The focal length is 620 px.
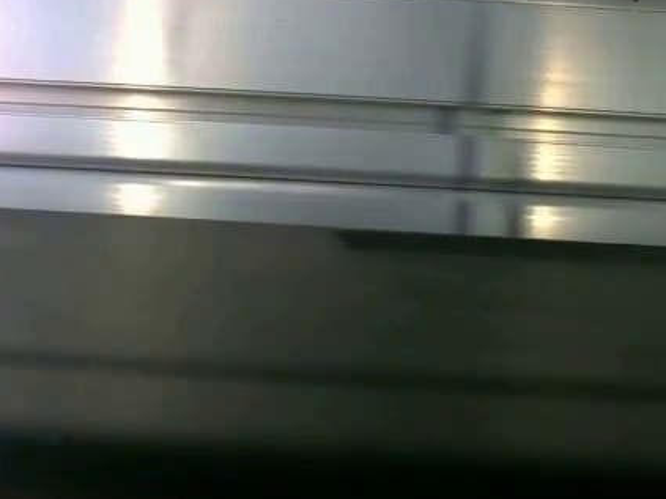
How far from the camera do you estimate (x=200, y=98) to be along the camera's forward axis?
20.4 cm

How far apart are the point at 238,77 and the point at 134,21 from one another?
37 millimetres

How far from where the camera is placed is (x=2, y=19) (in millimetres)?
189

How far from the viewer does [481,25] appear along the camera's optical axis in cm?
19.5

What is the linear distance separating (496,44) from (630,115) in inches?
2.05

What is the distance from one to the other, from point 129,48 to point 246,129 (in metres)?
0.04

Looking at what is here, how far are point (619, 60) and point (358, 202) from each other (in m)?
0.10

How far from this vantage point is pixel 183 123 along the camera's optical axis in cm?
20.3

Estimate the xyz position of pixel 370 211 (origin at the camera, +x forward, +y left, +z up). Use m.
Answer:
(0.207, -0.012, 0.013)

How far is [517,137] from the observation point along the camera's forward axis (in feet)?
0.68

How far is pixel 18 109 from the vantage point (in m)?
0.20

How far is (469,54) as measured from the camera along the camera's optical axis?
0.20m

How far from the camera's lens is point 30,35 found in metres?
0.19

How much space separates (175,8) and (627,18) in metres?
0.14

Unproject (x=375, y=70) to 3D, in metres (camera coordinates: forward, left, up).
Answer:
(0.198, -0.013, 0.057)

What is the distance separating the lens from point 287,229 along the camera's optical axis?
20.6 cm

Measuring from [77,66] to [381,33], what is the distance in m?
0.10

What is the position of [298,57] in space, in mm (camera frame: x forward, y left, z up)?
(197, 11, 61)
